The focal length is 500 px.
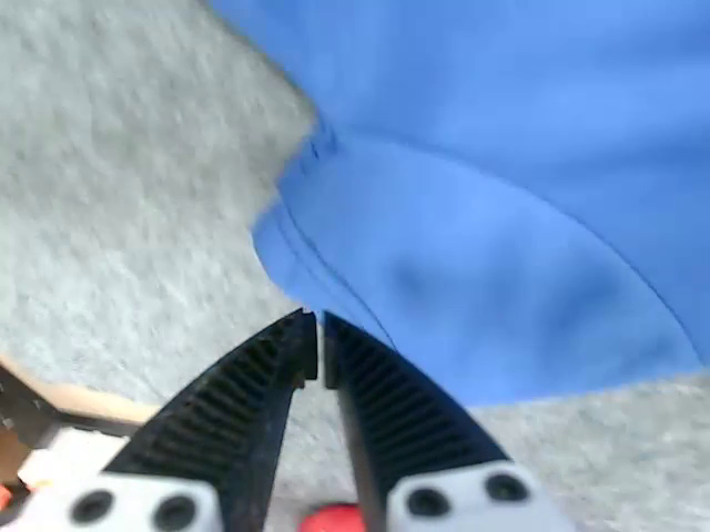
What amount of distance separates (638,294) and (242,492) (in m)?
0.125

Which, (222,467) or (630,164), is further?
(630,164)

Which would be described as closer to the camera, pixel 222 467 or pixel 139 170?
pixel 222 467

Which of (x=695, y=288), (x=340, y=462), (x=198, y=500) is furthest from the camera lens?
(x=340, y=462)

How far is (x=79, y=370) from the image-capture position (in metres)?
0.215

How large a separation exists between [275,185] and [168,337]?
0.086 meters

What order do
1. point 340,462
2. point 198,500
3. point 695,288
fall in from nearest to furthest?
point 198,500 < point 695,288 < point 340,462

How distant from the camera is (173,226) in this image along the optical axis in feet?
0.523

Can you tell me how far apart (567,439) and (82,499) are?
18.3cm

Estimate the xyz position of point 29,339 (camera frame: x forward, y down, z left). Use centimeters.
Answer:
(20.6, 3.3, 13.0)

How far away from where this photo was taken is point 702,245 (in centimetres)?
13.6

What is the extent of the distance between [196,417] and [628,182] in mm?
115

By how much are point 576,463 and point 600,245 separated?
0.116 m

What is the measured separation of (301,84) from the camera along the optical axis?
124 mm

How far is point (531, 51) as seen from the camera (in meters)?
0.111

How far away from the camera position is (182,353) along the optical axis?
0.652ft

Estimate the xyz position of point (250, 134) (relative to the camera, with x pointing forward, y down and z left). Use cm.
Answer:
(13.6, -3.3, 2.6)

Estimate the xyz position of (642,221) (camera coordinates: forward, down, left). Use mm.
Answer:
(134, -10, -78)

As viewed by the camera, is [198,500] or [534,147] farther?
[534,147]

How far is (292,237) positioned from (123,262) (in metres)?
0.062

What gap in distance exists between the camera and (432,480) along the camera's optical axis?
0.256 feet

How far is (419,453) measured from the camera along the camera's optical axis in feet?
0.285

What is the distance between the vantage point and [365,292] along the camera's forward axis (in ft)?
0.544
